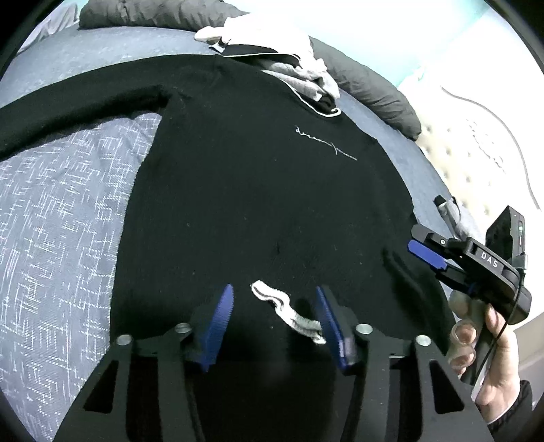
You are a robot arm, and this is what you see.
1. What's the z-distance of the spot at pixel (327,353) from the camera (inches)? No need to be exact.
5 in, roughly.
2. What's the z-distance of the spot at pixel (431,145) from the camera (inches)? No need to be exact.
34 in, roughly.
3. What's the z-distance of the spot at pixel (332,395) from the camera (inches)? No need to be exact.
4 in, roughly.
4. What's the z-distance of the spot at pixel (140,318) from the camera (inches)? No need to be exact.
3 in, roughly.
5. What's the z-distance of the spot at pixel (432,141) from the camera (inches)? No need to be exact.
34 in, roughly.
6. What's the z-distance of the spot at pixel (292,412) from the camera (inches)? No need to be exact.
4 in, roughly.
